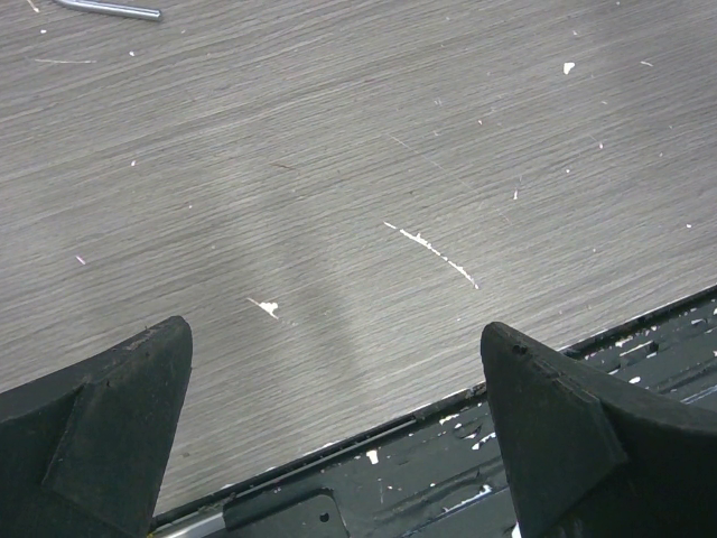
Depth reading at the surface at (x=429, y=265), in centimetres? 33.4 cm
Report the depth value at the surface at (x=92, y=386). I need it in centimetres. 9.0 cm
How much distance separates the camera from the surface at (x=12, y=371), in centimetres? 28.8 cm
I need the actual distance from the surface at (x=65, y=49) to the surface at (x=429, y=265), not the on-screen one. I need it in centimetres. 27.6 cm
